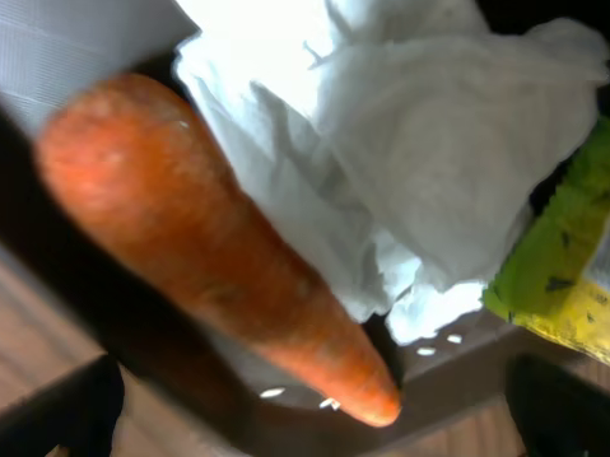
1. Which is the closer of the two, the surface at 415,372 or the surface at 567,279?
Comparing the surface at 415,372 with the surface at 567,279, the nearer to the camera is the surface at 567,279.
2. Which is the closer of the two, the surface at 606,308 or the surface at 119,232?
Comparing the surface at 606,308 with the surface at 119,232, the nearer to the camera is the surface at 119,232.
3. Which is the closer of the two, the surface at 461,317 or the surface at 336,391?
Comparing the surface at 461,317 with the surface at 336,391, the nearer to the camera is the surface at 336,391.
4. How far does the surface at 127,29 lie from the point of view of this shot? Measure in centimetres.
The z-distance from the camera to the surface at 127,29 is 7.5 cm.
